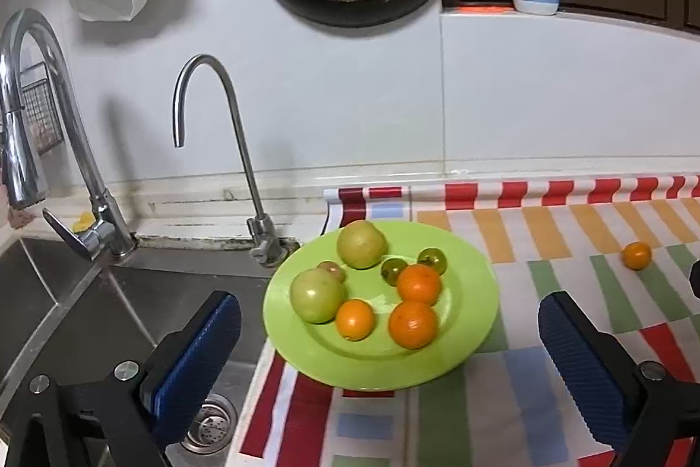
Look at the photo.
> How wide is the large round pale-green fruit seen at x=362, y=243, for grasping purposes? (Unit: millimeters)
49
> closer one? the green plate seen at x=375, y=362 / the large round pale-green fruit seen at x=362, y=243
green plate
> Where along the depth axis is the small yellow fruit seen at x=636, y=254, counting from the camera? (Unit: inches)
12.9
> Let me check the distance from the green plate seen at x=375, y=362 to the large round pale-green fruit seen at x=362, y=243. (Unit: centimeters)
12.4
